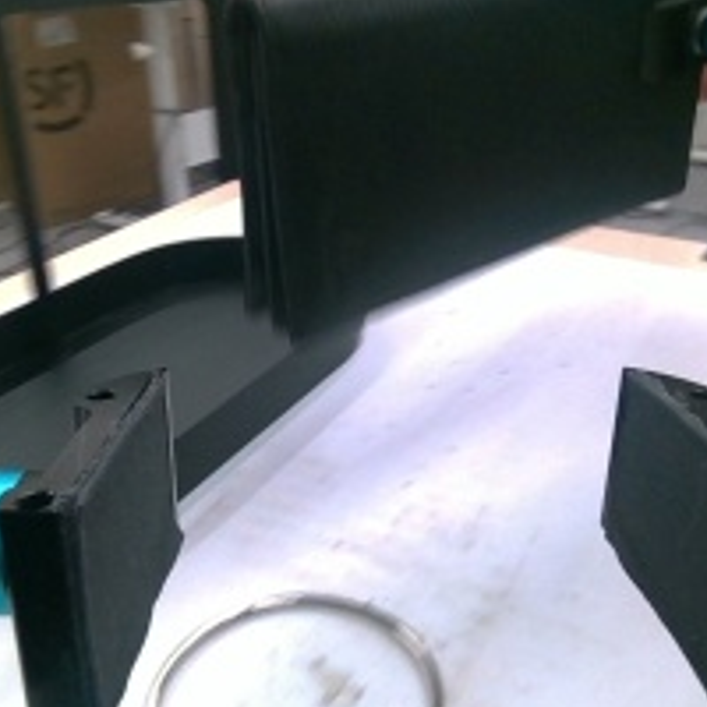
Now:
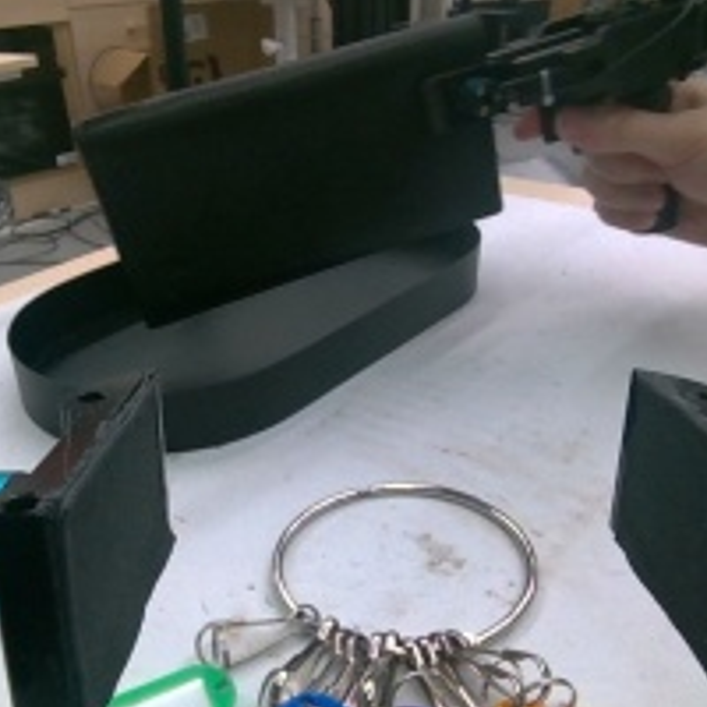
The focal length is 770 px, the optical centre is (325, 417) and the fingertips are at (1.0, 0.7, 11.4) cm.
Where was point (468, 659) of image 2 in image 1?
out of view
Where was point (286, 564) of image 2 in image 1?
out of view
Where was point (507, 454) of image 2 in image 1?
[403, 544]
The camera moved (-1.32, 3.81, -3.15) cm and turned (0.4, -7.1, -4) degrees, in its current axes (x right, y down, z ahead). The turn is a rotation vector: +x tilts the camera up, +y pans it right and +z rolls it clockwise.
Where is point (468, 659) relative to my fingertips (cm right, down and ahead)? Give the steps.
Same point in image 1: out of view, so can't triangulate
Depth ~ 22.0 cm
Right of the camera = (x - centre x) * depth / focal length = (468 - 325) * 22.0 / 770 = 4.1 cm
Down from the camera = (y - centre y) * depth / focal length = (659 - 417) * 22.0 / 770 = 6.9 cm
From the fingertips = (right, down, depth) - fingertips = (4.1, 6.9, 22.0) - (1.0, 0.7, 11.4) = (3.1, 6.2, 10.6) cm
Between the fingers? no
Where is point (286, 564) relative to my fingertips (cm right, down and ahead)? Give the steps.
Same point in image 1: out of view, so can't triangulate
Depth ~ 26.6 cm
Right of the camera = (x - centre x) * depth / focal length = (286 - 325) * 26.6 / 770 = -1.3 cm
Down from the camera = (y - centre y) * depth / focal length = (564 - 417) * 26.6 / 770 = 5.1 cm
From the fingertips = (right, down, depth) - fingertips = (-1.3, 5.1, 26.6) - (1.0, 0.7, 11.4) = (-2.3, 4.4, 15.2) cm
Between the fingers? no
